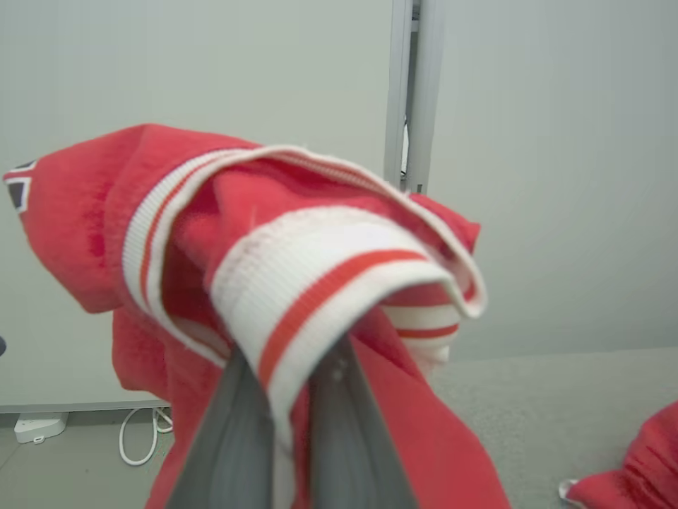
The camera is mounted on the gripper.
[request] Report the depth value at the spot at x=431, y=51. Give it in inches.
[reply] 21.1 in
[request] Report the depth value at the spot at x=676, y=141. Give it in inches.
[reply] 25.9 in
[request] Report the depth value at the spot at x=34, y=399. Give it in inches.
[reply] 24.6 in
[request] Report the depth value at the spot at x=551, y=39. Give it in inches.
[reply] 21.9 in
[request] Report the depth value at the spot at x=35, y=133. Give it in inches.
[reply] 18.3 in
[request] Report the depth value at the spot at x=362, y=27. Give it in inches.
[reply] 19.8 in
